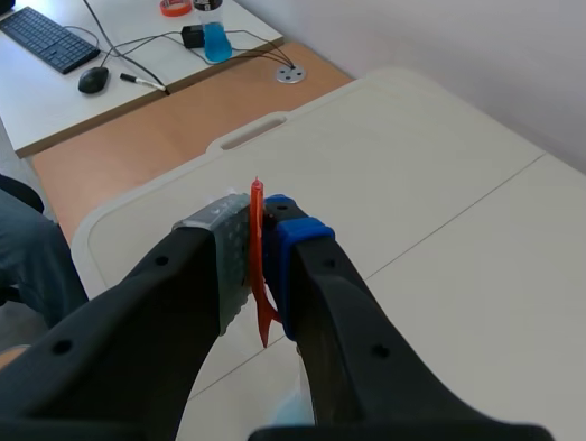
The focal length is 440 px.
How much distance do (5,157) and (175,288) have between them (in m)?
2.21

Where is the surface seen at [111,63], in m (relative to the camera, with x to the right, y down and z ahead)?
(-0.469, -0.406, 1.118)

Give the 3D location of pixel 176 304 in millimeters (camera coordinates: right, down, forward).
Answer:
(-23, 17, 88)

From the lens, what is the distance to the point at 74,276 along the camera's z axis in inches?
46.50

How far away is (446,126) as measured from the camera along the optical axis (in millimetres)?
586

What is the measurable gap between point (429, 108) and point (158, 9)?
1011mm

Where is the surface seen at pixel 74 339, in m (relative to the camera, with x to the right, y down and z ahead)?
(-0.033, 0.018, 0.068)

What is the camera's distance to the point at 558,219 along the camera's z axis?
1.574ft

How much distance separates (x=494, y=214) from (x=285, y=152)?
0.878 feet

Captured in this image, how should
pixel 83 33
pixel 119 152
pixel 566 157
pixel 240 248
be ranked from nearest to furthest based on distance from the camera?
pixel 240 248 → pixel 566 157 → pixel 119 152 → pixel 83 33

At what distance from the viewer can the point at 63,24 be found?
1259 millimetres

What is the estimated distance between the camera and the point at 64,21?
4.159 ft

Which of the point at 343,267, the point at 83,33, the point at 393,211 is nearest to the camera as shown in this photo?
the point at 343,267

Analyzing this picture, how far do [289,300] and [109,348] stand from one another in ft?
0.15

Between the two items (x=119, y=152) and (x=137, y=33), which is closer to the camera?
(x=119, y=152)

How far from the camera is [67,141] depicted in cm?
95.9

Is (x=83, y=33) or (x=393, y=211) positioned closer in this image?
(x=393, y=211)

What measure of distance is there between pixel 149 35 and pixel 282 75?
42.7 centimetres

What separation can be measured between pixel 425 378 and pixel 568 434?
1.276 feet

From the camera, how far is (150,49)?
114.4 centimetres

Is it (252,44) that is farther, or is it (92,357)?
(252,44)

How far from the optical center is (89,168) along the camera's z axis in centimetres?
90.4

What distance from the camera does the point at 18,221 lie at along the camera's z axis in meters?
1.08
